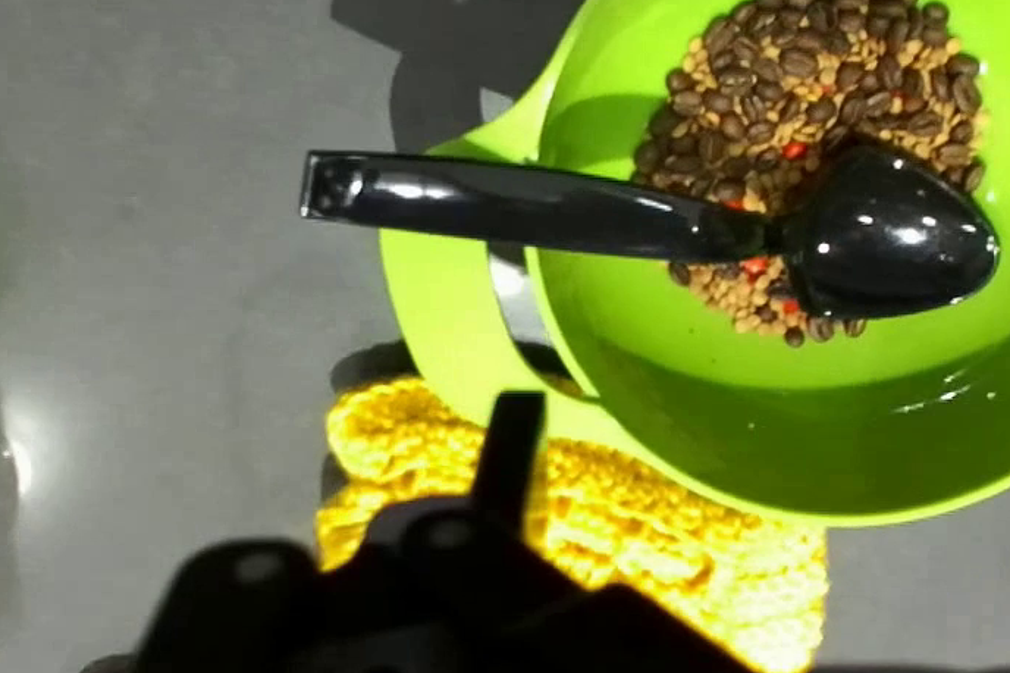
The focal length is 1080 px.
With the handle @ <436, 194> as the fixed target, is the yellow knitted cloth @ <624, 529> moved down or up in the image?

up

Tell me whether the handle needs to go down or up in the image to reach the green dish @ <872, 429>.

down

Keeping the green dish @ <872, 429> where it is, which way must the handle be moved to reach it, right or left?

right

Is the width of the handle too great for fingers that open to 0.035 m?

no

If the robot picked up the handle, which horizontal direction would it need to carry it to reach the yellow knitted cloth @ <624, 529>?

right

